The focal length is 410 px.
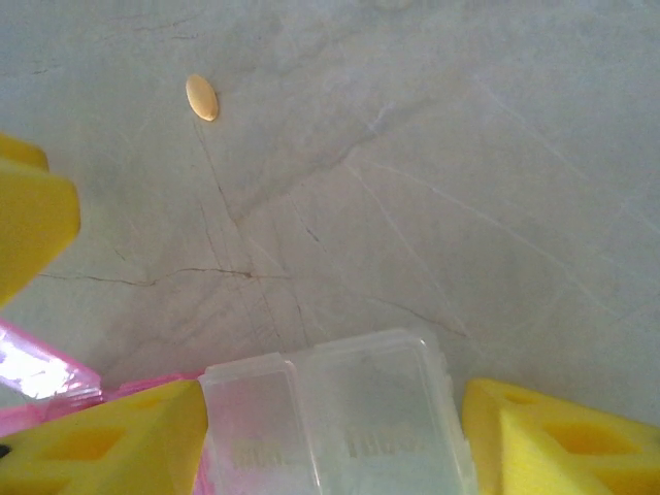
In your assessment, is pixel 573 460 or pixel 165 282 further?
pixel 165 282

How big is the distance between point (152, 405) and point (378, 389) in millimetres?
52

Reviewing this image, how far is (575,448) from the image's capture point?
7.1 cm

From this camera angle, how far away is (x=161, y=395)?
0.082 metres

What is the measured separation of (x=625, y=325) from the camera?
8.5 centimetres

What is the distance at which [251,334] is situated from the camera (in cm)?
11.8

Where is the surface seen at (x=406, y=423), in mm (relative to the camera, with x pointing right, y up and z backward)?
(20, -42, -98)

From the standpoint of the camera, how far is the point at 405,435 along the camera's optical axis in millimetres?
98

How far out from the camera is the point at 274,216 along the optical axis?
117 millimetres

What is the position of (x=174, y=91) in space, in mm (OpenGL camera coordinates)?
(-50, 52, -134)

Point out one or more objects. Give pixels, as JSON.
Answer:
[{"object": "pink see-through container", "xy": [340, 423]}]

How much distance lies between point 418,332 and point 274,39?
94 millimetres

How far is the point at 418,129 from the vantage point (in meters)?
0.103

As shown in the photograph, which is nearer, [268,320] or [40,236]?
[40,236]

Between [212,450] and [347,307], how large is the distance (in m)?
0.056

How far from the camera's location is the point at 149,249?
5.28 inches

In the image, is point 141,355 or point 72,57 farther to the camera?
point 72,57
